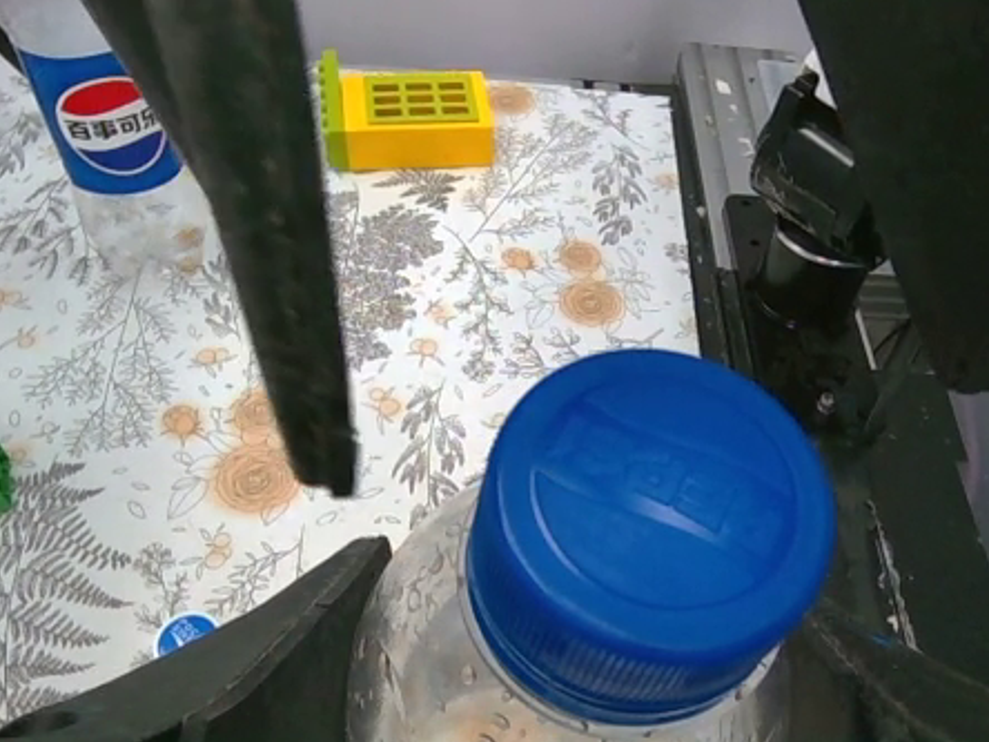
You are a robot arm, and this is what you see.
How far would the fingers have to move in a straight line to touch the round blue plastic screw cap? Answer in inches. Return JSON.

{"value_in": 3.2}

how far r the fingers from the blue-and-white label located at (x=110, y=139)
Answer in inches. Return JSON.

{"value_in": 15.7}

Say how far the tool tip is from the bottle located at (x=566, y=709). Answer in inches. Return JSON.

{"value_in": 2.8}

